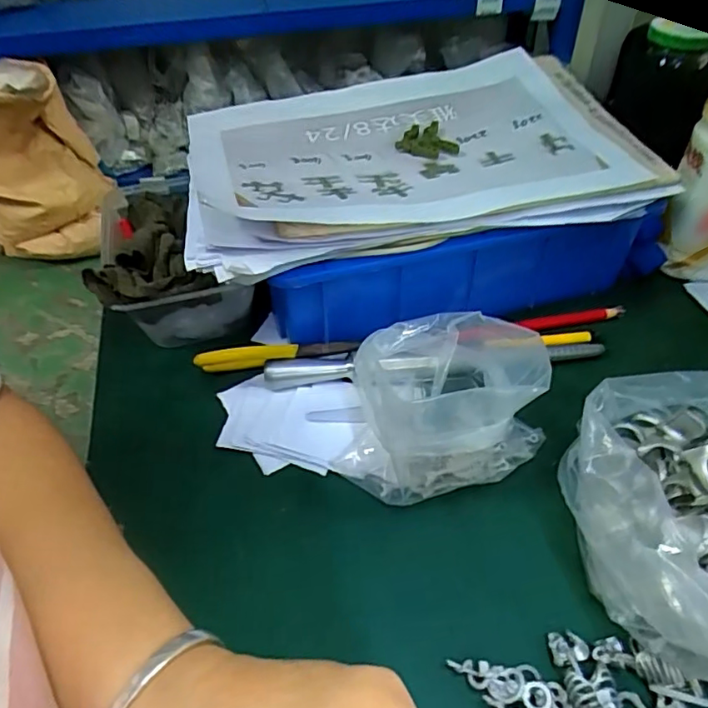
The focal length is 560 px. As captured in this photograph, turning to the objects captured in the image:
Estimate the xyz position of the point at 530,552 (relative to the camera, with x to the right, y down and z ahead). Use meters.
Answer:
(0.098, 0.111, 0.310)

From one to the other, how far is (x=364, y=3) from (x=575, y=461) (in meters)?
2.24

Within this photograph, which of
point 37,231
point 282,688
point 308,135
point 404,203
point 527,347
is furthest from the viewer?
point 37,231

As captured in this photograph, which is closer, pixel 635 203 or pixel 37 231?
pixel 635 203

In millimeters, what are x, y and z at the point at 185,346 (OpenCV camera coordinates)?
(-128, -5, 422)

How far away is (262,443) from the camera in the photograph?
35.1 centimetres

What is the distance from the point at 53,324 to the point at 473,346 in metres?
1.62

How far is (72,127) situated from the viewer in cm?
198.7

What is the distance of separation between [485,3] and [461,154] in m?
1.46

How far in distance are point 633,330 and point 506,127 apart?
0.18 meters

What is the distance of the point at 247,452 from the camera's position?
1.153ft

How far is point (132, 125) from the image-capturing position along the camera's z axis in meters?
2.27

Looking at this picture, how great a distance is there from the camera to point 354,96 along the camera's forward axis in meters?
0.47

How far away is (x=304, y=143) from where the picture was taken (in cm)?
42.1

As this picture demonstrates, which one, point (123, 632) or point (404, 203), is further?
point (404, 203)

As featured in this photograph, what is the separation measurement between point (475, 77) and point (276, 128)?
0.579 ft

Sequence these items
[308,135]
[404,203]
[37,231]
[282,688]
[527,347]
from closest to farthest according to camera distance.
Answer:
1. [282,688]
2. [527,347]
3. [404,203]
4. [308,135]
5. [37,231]

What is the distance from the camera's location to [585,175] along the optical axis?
37.3cm

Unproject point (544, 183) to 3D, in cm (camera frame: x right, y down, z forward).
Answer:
(12.4, -11.1, 36.2)

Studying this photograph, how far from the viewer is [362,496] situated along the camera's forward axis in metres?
0.33

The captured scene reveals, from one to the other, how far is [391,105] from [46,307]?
1.58 metres

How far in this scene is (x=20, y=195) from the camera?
1739mm

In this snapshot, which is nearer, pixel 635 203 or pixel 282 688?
pixel 282 688
